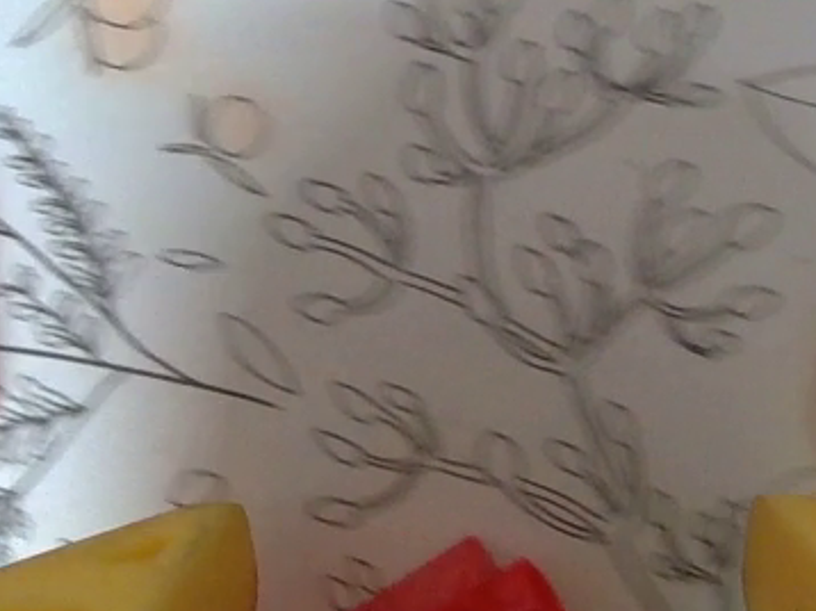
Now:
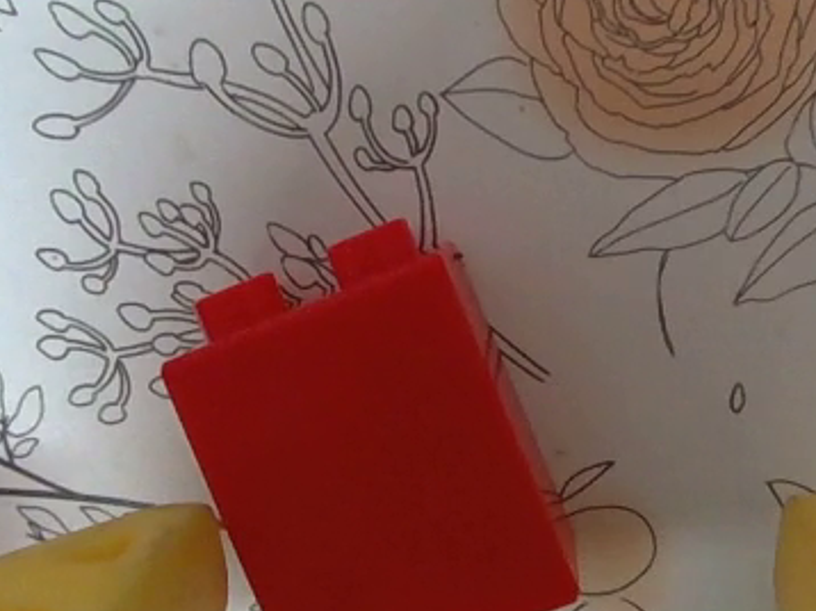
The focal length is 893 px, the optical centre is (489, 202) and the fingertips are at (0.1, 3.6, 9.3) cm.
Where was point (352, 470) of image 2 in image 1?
out of view
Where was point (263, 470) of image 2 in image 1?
out of view
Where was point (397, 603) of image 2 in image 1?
out of view
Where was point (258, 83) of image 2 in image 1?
[553, 481]
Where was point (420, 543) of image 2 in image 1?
out of view
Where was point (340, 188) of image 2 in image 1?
[633, 594]
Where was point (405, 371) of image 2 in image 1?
out of view
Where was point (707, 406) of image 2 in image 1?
out of view
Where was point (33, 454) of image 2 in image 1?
out of view
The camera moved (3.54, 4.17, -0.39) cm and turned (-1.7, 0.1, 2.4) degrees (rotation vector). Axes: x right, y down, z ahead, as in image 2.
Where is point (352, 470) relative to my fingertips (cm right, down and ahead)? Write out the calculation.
Match in image 1: out of view, so can't triangulate
Depth ≈ 8.7 cm
Right of the camera = (x − centre x) × depth ÷ focal length = (352 − 489) × 8.7 ÷ 893 = -1.3 cm
Down from the camera = (y − centre y) × depth ÷ focal length = (470 − 202) × 8.7 ÷ 893 = 2.6 cm
Offset = (right, down, depth) − fingertips = (-1.3, 2.6, 8.7) − (0.1, 3.6, 9.3) = (-1.4, -1.0, -0.6) cm
Would the fingertips close on that exact spot? maybe
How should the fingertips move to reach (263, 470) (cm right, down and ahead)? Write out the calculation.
Match in image 1: out of view, so can't triangulate
Depth ≈ 8.8 cm
Right of the camera = (x − centre x) × depth ÷ focal length = (263 − 489) × 8.8 ÷ 893 = -2.2 cm
Down from the camera = (y − centre y) × depth ÷ focal length = (470 − 202) × 8.8 ÷ 893 = 2.6 cm
Offset = (right, down, depth) − fingertips = (-2.2, 2.6, 8.8) − (0.1, 3.6, 9.3) = (-2.3, -1.0, -0.5) cm
Would the fingertips close on that exact spot? maybe
